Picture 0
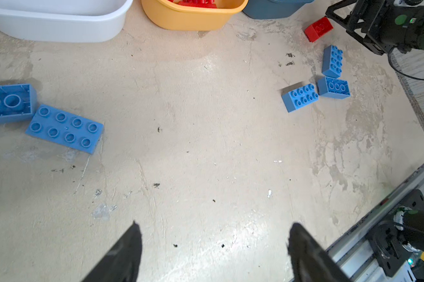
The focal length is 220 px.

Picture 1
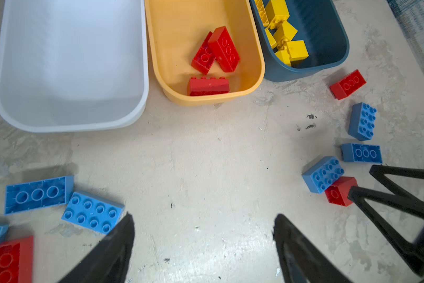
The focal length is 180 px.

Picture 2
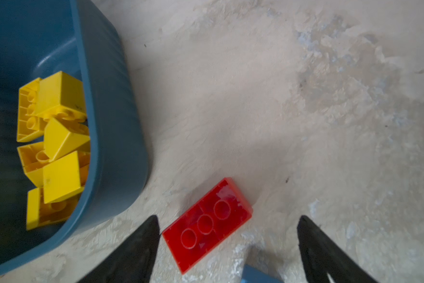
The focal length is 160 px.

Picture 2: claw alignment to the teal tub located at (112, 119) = 3.3 inches to the left; 1.7 inches up
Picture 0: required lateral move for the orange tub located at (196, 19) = left
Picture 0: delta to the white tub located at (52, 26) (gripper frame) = 6.6 inches to the left; 2.3 inches up; 7.1 inches forward
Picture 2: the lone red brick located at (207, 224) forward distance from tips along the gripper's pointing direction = 0.7 inches
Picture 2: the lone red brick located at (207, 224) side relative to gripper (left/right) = left
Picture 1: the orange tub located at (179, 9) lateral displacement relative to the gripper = 1.6 inches to the left
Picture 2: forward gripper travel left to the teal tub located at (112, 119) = 2.1 inches
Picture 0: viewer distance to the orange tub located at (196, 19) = 12.1 inches
